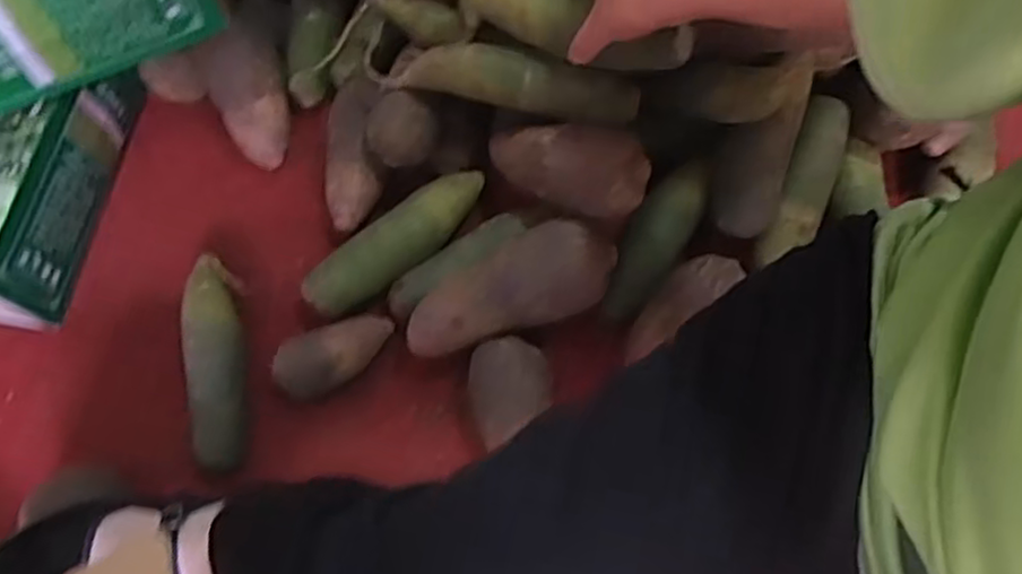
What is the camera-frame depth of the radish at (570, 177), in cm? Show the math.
Opposite edges: (489, 149), (649, 176)
True size across the view ~ 14.4 cm
Size in the image = sqrt((649 - 489)**2 + (176 - 149)**2) = 162 px
Focal length ~ 760 px
Distance from the camera = focal length * true size / size in the image = 760 * 14.4 / 162 = 67.6 cm
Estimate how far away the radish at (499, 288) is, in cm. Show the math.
Opposite edges: (406, 334), (614, 245)
True size across the view ~ 20.2 cm
Size in the image = sqrt((614 - 406)**2 + (334 - 245)**2) = 226 px
Distance from the camera = focal length * true size / size in the image = 760 * 20.2 / 226 = 67.9 cm
